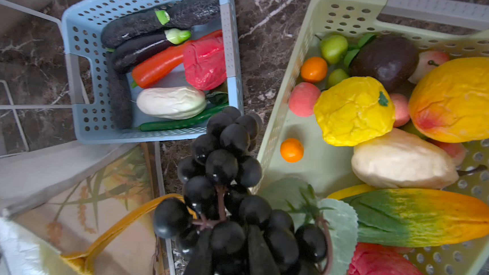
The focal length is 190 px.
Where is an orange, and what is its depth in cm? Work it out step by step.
Pixel: (314, 70)
Opposite edges: (314, 57), (314, 82)
Span in pixels = 82 − 57 = 25 px
Actual span ≈ 3.1 cm
Depth = focal length × actual span ÷ span in pixels = 190 × 3.1 ÷ 25 = 23.6 cm
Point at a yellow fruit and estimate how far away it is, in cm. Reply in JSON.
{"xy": [353, 110], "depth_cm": 18.5}
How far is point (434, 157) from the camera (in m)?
0.180
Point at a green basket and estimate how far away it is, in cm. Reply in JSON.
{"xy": [344, 10], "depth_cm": 19.4}
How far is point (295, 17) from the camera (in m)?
0.277
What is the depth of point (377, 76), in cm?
20.3
